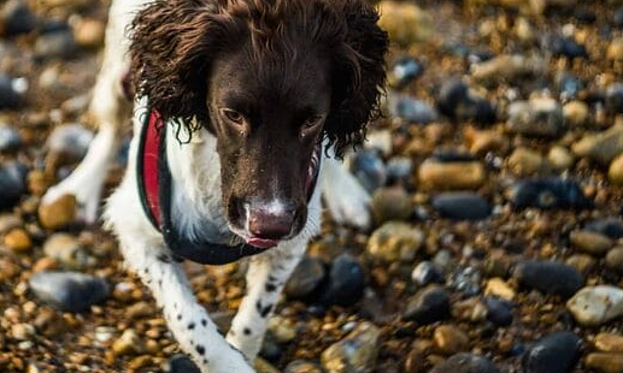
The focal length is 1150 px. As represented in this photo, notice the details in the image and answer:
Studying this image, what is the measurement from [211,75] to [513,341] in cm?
146

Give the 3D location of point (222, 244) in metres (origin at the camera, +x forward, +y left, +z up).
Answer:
(3.42, 0.27, -0.17)

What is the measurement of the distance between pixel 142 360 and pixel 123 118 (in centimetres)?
110

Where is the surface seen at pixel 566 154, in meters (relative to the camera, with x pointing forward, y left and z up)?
(4.52, -0.98, 0.12)

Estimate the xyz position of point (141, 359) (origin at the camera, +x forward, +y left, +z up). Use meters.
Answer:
(3.78, 0.56, -0.57)

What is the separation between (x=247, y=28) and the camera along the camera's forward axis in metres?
3.00

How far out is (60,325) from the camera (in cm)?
385

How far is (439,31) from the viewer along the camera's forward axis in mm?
5138

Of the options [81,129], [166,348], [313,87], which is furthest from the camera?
[81,129]

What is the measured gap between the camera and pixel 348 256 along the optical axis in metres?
4.09

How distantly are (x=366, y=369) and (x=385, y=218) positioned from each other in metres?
0.73

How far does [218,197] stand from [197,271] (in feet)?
2.71

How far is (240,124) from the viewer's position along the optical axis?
3.00m

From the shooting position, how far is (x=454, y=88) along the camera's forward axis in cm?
474

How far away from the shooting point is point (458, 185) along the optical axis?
14.5 feet

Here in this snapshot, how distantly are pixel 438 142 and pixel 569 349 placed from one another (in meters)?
1.15

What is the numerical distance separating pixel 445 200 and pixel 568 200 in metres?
0.45

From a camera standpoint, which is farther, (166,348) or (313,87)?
(166,348)

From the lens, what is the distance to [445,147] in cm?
461

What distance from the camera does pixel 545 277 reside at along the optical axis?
401cm

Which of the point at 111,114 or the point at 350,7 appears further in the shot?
the point at 111,114

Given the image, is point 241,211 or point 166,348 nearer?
point 241,211

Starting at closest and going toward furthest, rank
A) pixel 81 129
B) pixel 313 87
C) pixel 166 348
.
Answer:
pixel 313 87 < pixel 166 348 < pixel 81 129
